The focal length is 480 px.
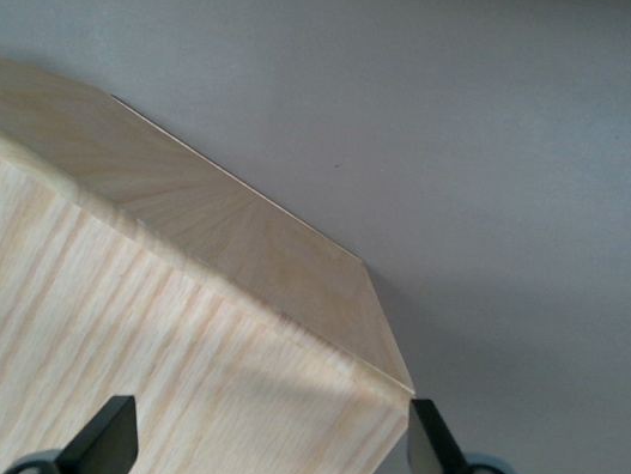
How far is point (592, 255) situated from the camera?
1.447 ft

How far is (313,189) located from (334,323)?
0.24 meters

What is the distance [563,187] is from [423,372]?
0.21 metres

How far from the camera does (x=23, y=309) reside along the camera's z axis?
19.0 centimetres

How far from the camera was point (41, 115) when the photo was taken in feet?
0.77

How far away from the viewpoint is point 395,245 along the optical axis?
0.44 m

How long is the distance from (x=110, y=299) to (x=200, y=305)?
0.04m

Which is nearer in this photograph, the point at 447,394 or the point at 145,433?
the point at 145,433

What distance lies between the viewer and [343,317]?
0.23 m

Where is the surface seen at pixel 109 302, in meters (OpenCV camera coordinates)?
(-0.080, 0.025, 0.184)

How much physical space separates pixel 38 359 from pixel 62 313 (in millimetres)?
23

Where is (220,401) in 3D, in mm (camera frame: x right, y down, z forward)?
(-37, 65, 188)

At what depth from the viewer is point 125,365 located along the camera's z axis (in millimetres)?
189

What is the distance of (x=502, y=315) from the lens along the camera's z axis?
0.45 m

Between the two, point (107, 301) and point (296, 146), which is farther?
point (296, 146)

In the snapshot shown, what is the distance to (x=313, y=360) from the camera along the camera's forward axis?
0.601 ft

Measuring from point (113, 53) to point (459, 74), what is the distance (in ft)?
0.99

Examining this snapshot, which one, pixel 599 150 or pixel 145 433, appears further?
pixel 599 150

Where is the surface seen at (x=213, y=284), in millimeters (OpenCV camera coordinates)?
(-39, 18, 180)

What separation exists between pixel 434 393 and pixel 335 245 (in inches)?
7.04

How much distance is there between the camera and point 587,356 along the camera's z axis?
456 millimetres
